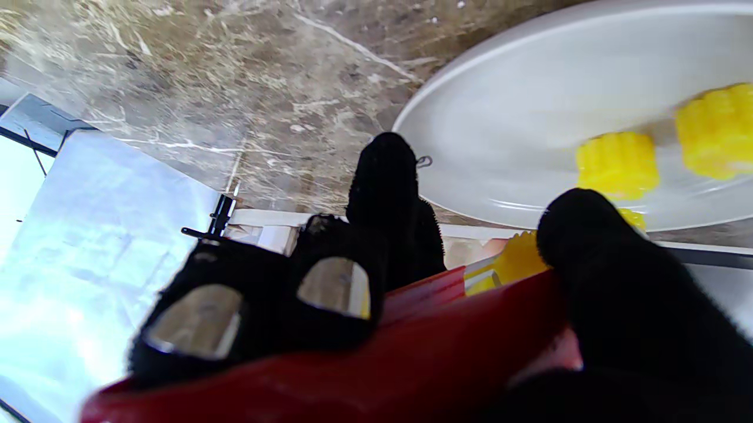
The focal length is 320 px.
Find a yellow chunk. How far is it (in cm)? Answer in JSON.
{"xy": [618, 169], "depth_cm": 20.6}
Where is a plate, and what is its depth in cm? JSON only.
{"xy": [592, 72], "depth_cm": 17.1}
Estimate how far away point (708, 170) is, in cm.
16.7
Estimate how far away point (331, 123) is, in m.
0.291
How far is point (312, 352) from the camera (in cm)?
6.1
